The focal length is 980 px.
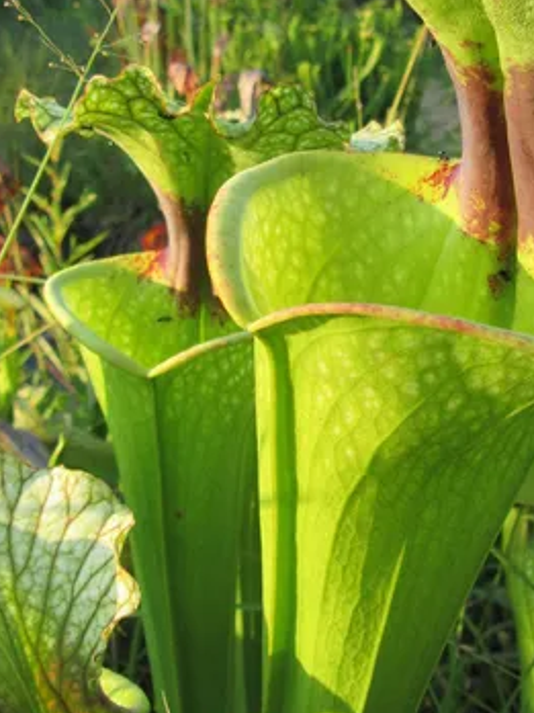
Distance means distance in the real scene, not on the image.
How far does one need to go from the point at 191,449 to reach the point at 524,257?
27cm

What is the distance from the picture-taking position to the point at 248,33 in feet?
13.5

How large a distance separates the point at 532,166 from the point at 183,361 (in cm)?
26

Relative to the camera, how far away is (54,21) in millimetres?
7384

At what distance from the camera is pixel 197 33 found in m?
4.50

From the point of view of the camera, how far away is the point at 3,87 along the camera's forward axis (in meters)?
4.78

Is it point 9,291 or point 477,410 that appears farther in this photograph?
point 9,291

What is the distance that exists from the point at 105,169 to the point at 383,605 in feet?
12.5

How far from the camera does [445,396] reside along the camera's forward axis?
0.49 metres

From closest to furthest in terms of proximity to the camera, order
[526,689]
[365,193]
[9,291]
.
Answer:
1. [365,193]
2. [526,689]
3. [9,291]

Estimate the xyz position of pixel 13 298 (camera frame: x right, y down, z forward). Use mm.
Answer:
(-404, -95, 1581)

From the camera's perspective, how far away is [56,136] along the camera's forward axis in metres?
0.69

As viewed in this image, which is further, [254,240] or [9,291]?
[9,291]

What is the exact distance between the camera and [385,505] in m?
0.54

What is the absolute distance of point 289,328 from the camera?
500mm

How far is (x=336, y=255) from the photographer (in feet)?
1.99

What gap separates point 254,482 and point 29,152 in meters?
3.85

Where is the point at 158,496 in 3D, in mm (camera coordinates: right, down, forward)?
(-77, 100, 716)

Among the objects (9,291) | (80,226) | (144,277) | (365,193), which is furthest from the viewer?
(80,226)

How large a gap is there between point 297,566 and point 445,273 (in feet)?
0.65

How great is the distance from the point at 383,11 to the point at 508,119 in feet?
15.0

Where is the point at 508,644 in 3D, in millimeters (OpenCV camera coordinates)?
(343, 406, 1406)

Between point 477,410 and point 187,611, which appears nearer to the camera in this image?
point 477,410
